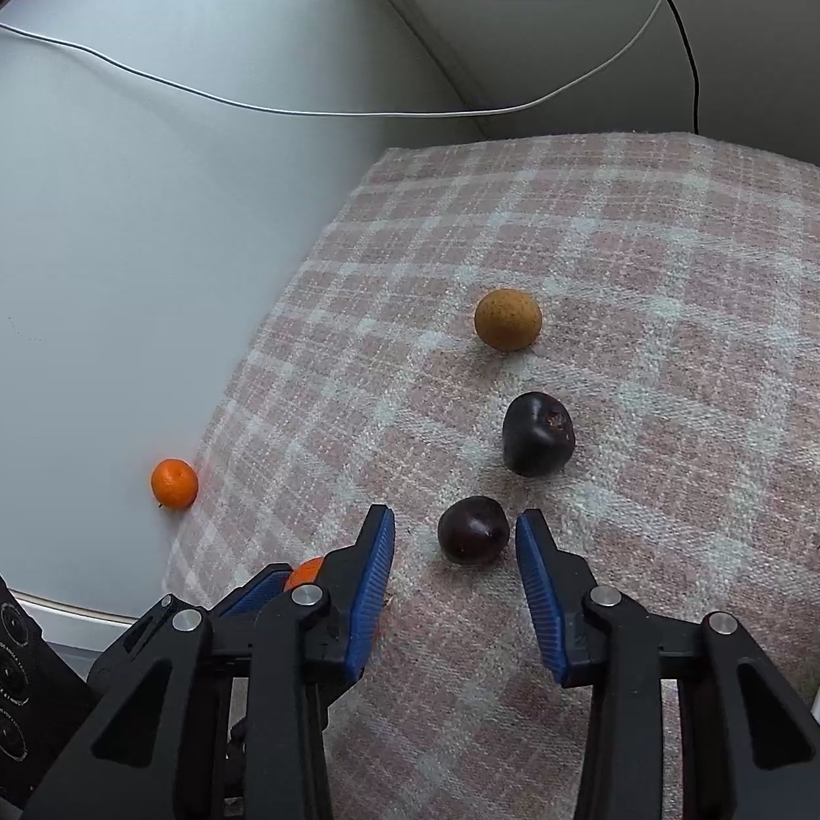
### Tell me if the dark fruit at x=537, y=426 would slide into a 1.1 cm opening without touching the sides.
no

### The dark fruit at x=537, y=426 is how far from the camera (centimetres)?
12.3 cm

### I need the width of the tan round fruit at x=507, y=319. Give it in centimetres.
2.6 cm

